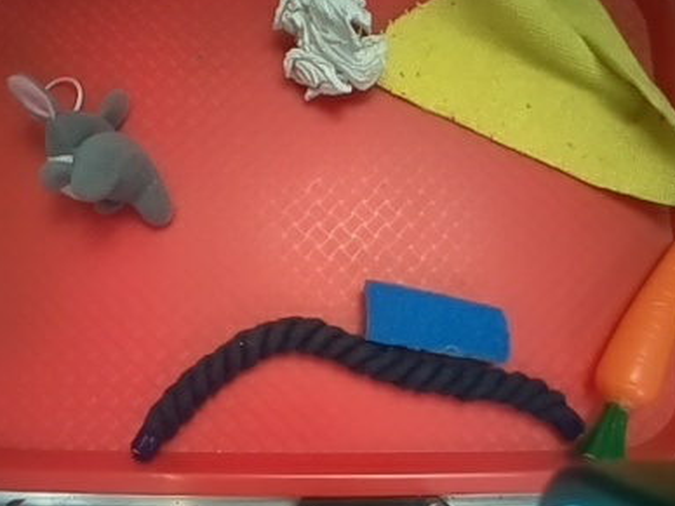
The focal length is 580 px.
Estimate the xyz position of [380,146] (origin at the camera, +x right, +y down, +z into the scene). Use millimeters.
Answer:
(22, -56, 309)

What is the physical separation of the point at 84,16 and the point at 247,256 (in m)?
0.163

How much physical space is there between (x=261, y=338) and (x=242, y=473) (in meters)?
0.065

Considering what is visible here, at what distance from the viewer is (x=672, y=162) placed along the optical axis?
0.989 ft

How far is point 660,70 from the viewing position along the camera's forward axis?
0.327 metres

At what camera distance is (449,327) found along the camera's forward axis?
10.73 inches

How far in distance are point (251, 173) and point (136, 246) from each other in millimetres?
70

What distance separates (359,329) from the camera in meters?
0.288

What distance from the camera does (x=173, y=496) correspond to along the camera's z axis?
259 millimetres

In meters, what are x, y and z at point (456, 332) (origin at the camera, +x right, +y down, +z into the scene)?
(0.057, 0.038, 0.272)

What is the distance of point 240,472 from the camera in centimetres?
26.0

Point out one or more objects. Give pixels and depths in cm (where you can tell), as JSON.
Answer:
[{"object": "crumpled white wad", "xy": [326, 37], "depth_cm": 29.0}, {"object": "yellow cloth", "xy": [543, 68], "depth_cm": 32.0}, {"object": "little grey plush bunny", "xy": [94, 159], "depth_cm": 25.7}, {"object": "small blue block", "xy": [437, 320], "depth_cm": 27.3}, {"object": "carrot", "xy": [646, 343], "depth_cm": 27.6}, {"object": "dark blue rope", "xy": [352, 360]}]

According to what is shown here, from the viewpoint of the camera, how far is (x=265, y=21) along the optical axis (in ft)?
1.051

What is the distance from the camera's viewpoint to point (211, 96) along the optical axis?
31.0 cm

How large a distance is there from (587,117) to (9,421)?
1.120 ft
